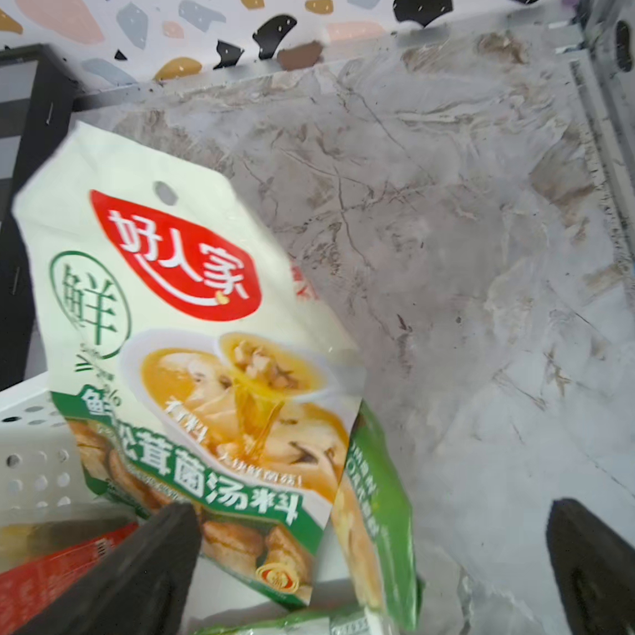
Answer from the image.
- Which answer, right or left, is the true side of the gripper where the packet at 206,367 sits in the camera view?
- Left.
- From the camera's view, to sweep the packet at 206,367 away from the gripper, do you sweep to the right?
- No.
